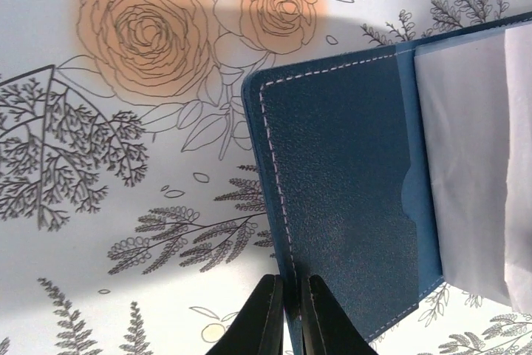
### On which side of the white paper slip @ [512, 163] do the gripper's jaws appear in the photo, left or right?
Left.

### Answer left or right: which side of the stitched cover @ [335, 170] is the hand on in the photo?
Left.

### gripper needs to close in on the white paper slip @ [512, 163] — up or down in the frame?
Up.

